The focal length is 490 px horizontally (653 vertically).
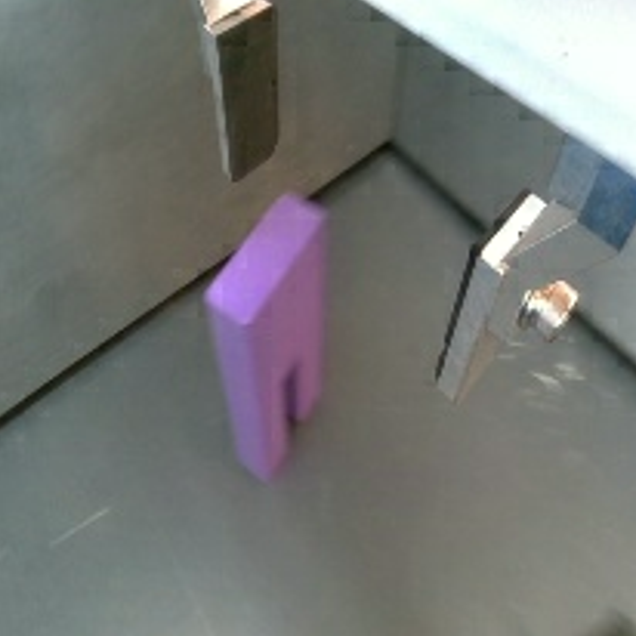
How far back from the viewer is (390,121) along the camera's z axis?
38.3cm

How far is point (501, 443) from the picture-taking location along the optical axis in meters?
0.26

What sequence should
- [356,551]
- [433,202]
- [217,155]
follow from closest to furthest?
[356,551] → [217,155] → [433,202]

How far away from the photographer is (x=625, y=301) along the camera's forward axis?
28.4 centimetres

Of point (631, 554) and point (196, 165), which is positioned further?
point (196, 165)

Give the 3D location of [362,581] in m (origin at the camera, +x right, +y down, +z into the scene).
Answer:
(0.021, 0.094, 0.226)

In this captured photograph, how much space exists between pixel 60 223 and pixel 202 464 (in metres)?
0.13

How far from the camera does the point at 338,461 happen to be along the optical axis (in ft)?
0.84

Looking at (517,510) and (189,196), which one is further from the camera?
(189,196)

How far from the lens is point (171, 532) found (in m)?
0.24

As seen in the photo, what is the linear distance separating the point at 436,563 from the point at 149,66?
0.26 m

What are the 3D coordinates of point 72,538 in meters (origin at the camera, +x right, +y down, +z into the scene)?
(-0.122, 0.082, 0.234)

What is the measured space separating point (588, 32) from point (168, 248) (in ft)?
0.88

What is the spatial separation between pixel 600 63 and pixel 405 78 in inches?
12.97

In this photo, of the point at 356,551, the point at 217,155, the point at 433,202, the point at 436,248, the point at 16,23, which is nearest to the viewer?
the point at 356,551

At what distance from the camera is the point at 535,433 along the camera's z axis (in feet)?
0.87

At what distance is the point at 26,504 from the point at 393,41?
0.33 metres

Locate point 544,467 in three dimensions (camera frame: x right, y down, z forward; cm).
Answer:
(12.1, 6.0, 25.5)

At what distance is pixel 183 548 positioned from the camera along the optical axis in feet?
0.76

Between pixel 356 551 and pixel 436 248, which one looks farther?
pixel 436 248

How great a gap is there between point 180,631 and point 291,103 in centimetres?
25.2

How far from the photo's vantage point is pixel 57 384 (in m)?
0.28

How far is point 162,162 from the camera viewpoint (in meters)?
0.29
